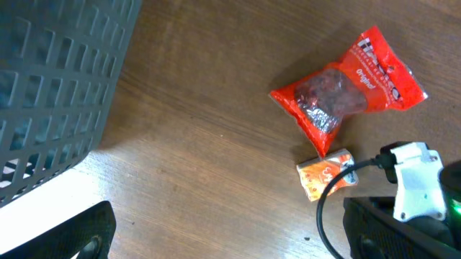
**distance left right from fingers to the packet at (365, 83)?
1: right by 16.9 cm
2: left by 16.9 cm**
1

**How far in front of the tool tip does the packet at (365, 83) sit along the tool axis, ignoring sideways offset?
1: 13.9 cm
2: 21.8 cm**
2

